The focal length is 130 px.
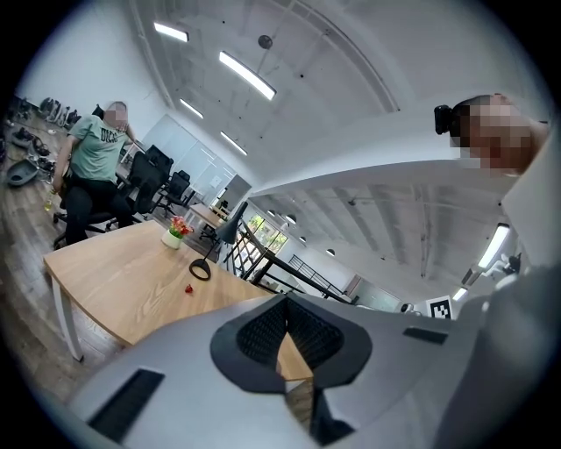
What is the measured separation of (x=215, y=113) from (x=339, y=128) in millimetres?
4766

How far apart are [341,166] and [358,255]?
5518 mm

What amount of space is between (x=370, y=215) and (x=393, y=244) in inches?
56.16

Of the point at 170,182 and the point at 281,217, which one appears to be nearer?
the point at 170,182

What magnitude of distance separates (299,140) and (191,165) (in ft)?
13.239

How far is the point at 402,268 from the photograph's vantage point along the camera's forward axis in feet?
13.510

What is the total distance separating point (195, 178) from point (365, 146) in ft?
17.560

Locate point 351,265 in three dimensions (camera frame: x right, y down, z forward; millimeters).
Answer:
(3234, 1866, 5670)

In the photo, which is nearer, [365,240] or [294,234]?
[365,240]

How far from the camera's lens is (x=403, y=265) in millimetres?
4143

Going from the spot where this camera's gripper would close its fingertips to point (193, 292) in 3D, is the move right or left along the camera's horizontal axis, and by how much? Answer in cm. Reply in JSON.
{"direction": "left", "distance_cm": 43.9}

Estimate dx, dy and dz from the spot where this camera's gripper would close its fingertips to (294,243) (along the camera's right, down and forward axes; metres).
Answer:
(0.630, 0.960, 7.319)

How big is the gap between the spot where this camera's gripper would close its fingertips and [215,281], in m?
0.829

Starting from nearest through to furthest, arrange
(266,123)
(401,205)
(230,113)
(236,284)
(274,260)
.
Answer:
(236,284) < (274,260) < (401,205) < (266,123) < (230,113)

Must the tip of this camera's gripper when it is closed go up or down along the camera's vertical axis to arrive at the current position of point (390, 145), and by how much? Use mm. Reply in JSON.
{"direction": "up", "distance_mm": 809}

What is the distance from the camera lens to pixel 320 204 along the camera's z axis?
5025 millimetres

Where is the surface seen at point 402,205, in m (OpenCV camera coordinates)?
(2.686, -0.446, 2.359)

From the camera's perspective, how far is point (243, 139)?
465.6 centimetres

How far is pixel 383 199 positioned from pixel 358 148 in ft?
6.581

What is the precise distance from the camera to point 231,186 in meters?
5.148

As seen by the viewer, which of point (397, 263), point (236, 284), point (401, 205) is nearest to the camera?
point (236, 284)

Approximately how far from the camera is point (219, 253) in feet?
9.258

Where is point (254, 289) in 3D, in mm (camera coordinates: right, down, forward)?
(-233, 534, 1024)

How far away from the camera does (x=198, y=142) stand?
4.171m

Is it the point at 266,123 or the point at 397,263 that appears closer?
the point at 266,123

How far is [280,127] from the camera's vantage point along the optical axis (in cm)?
312.8

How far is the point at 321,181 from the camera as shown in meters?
1.634
